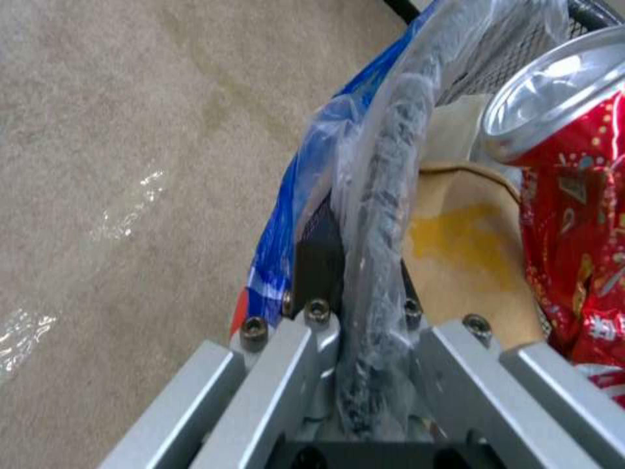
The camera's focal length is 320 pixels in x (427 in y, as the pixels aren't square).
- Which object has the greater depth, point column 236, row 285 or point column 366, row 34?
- Point column 366, row 34
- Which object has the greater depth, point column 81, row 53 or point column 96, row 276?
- Point column 81, row 53
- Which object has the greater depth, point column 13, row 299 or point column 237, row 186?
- Point column 237, row 186
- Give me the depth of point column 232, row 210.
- 55.5 cm
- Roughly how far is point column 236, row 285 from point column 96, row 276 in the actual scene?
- 19.0 cm
